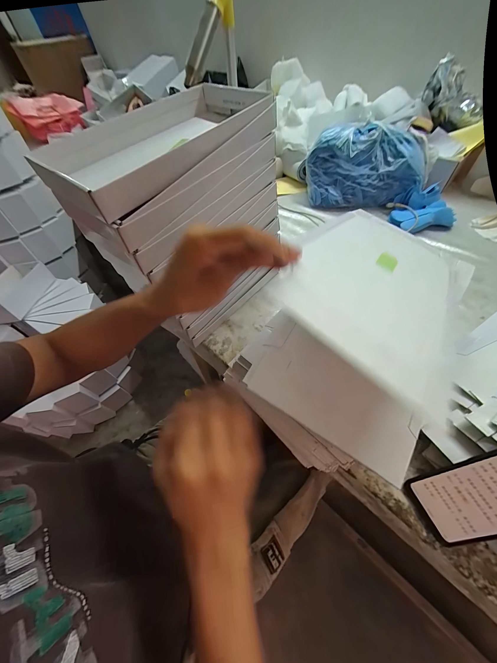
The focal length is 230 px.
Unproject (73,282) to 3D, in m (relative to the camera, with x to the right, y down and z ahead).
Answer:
(-0.809, -0.227, 1.074)

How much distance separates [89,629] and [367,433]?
0.303 m

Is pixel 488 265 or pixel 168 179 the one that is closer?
pixel 168 179

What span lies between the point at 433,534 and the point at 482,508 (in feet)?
0.237

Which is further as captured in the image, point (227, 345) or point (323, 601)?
point (323, 601)

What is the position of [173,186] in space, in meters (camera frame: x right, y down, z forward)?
(-0.087, -0.167, 0.268)

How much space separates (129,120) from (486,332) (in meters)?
0.693

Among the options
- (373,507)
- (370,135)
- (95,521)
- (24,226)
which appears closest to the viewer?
(95,521)

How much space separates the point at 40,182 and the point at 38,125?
28.88 inches

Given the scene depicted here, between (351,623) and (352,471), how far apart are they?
793mm

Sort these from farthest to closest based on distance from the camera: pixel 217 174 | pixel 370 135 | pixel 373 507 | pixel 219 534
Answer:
1. pixel 370 135
2. pixel 373 507
3. pixel 217 174
4. pixel 219 534

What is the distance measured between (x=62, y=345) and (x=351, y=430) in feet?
1.286

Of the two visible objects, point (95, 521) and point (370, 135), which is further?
point (370, 135)

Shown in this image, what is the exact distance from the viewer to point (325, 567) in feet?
2.620

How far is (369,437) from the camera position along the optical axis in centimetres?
28.5

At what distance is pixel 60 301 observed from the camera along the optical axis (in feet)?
3.510

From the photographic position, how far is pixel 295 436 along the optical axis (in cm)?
31.9

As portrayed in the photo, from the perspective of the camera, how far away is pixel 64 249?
118.3cm

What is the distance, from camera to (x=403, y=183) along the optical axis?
68.2cm

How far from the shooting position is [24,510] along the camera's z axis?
190 mm

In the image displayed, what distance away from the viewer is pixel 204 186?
30.5 centimetres

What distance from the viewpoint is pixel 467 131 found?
28.41 inches

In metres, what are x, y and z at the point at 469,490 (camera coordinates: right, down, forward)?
(0.273, 0.197, 0.287)
